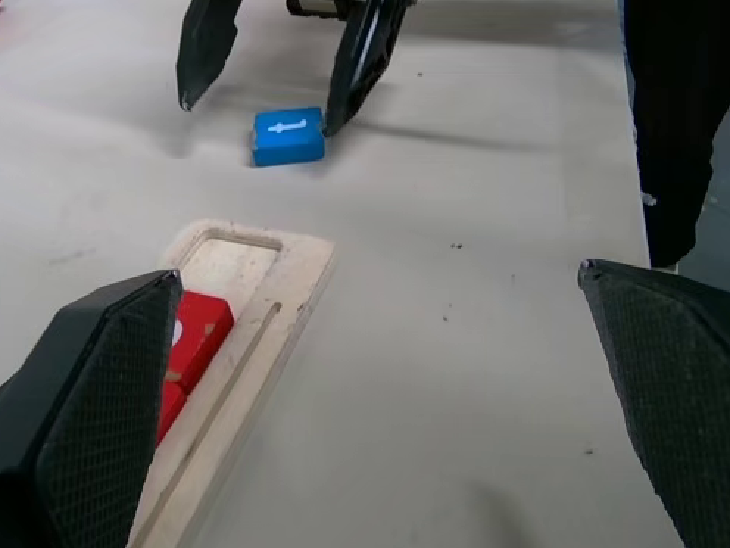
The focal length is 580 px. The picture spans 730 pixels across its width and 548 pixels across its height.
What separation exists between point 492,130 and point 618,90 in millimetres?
66

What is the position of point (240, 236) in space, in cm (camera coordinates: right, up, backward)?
(-4.5, 1.4, -20.8)

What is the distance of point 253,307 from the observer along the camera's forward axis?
0.610 ft

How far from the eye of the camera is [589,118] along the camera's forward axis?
9.86 inches

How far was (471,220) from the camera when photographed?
210 mm

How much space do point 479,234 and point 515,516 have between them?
9.7 cm

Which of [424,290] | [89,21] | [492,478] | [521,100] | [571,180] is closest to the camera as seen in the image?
[492,478]

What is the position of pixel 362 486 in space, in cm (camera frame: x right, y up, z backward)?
(-0.1, -5.2, -14.3)

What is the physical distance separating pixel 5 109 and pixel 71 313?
0.293 metres

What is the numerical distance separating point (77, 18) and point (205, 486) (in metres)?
0.381

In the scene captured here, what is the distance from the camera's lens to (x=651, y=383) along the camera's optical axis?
0.083 m

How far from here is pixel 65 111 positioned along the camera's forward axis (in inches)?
11.54

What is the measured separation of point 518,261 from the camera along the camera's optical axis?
0.194 m

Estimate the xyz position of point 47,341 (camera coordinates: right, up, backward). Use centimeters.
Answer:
(-3.8, -0.8, -6.9)

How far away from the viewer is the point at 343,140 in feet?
0.823

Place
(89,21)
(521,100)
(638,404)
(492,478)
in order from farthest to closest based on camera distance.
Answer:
(89,21), (521,100), (492,478), (638,404)

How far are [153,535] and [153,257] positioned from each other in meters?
0.104

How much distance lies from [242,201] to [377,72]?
8.0cm

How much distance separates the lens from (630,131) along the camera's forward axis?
24.2cm

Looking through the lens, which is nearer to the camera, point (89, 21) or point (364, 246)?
point (364, 246)

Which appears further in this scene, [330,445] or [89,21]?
[89,21]

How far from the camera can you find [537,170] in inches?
8.98
